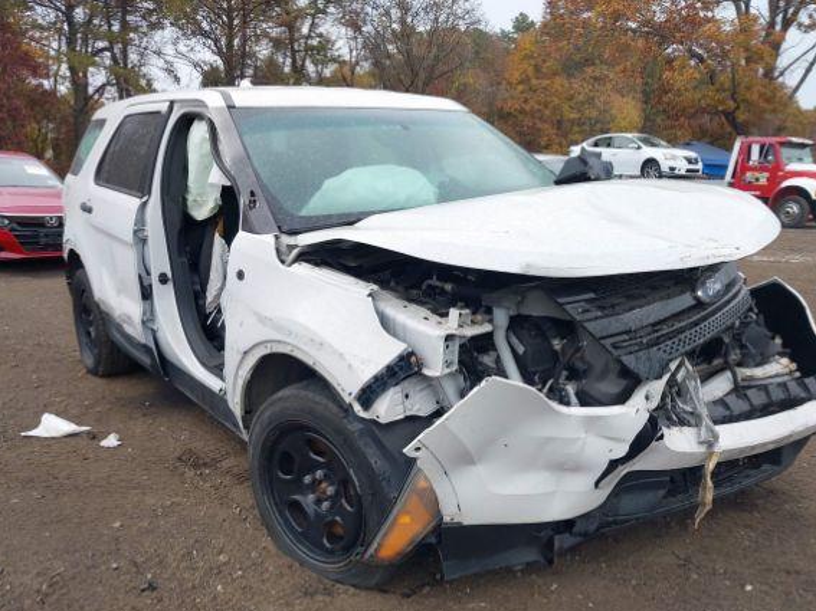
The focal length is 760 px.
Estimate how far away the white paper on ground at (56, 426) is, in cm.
425.4
